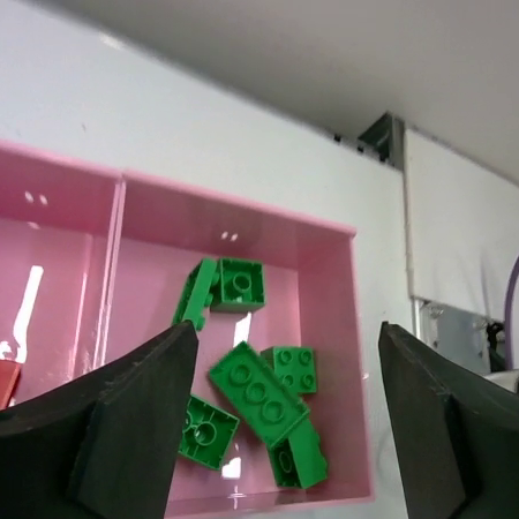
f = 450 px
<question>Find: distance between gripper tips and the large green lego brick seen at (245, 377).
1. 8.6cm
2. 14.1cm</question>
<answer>2</answer>
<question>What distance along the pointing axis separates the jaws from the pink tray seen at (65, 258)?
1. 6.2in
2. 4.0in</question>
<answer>2</answer>
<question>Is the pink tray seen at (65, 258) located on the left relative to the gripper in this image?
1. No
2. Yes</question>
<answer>2</answer>
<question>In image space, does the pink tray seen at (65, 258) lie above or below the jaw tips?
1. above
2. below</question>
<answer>1</answer>
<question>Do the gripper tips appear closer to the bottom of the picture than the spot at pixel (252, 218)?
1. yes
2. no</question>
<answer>1</answer>
